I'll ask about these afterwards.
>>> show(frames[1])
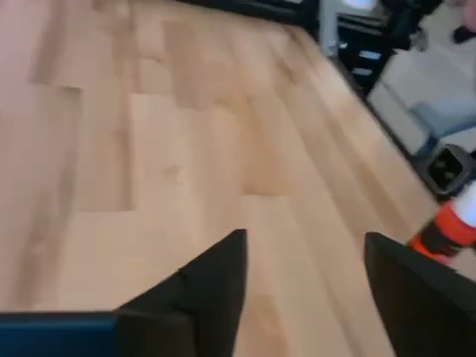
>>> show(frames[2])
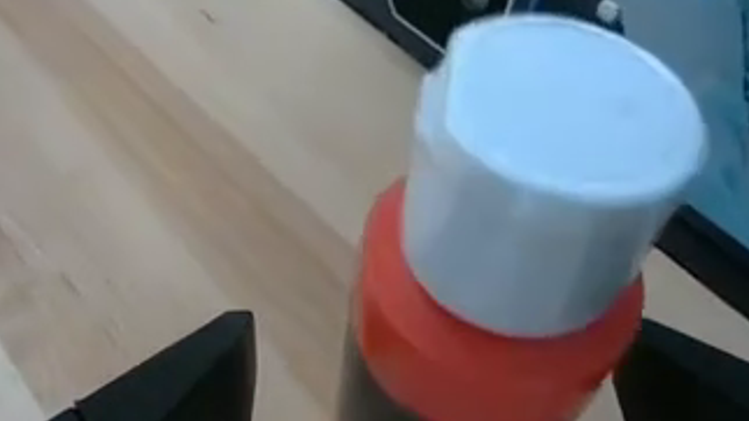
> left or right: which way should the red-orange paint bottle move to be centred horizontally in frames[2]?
left
